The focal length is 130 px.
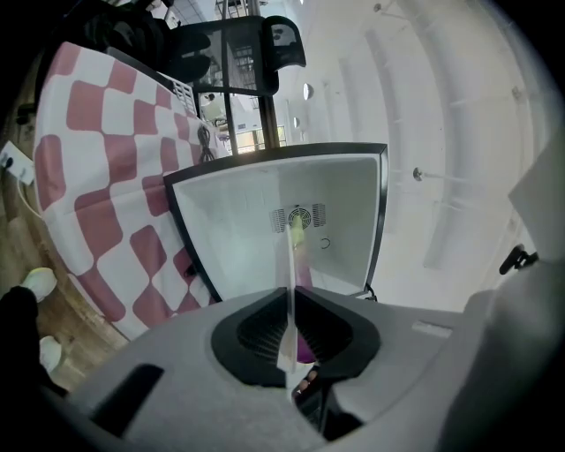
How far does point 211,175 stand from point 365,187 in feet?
1.075

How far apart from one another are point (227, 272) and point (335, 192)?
0.444m

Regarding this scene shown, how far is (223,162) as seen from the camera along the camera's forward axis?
0.700ft

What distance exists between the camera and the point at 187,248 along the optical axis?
10.78 inches

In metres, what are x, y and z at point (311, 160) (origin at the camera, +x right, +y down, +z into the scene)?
(0.046, -0.115, 0.223)

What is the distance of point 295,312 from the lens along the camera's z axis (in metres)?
0.099

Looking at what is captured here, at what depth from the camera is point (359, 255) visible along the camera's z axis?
0.349m

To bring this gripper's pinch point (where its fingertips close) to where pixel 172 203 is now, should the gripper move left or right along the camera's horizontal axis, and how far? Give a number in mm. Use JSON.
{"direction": "left", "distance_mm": 246}

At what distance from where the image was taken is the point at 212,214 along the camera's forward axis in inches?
14.41

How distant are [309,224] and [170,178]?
0.444 metres

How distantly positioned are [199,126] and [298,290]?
1.907ft

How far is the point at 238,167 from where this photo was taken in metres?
0.219

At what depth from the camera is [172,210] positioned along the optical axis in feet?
0.784

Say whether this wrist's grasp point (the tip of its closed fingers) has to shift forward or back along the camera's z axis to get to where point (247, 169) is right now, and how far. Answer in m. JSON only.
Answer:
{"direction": "forward", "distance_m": 0.116}

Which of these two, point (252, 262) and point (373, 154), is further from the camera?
point (252, 262)

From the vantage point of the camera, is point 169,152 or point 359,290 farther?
point 359,290

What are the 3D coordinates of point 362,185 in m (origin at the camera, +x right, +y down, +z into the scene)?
(0.183, -0.091, 0.285)

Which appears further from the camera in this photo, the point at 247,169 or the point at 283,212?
the point at 283,212

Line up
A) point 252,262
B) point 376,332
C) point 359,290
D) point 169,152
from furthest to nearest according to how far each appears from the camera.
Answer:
point 252,262 > point 359,290 > point 169,152 > point 376,332

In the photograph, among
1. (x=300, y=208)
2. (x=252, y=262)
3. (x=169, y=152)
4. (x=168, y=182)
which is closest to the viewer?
(x=168, y=182)

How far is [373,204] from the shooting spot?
0.873ft

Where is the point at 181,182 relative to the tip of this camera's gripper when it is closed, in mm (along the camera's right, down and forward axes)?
(-212, -136, 108)

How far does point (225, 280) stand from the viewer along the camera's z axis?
0.375m

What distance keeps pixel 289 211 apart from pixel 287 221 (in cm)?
3.8

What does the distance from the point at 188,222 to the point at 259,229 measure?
27.2cm

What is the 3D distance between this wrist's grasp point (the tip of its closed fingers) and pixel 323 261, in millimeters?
443

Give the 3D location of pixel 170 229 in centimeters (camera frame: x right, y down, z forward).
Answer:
(-26.1, 1.3, 25.0)
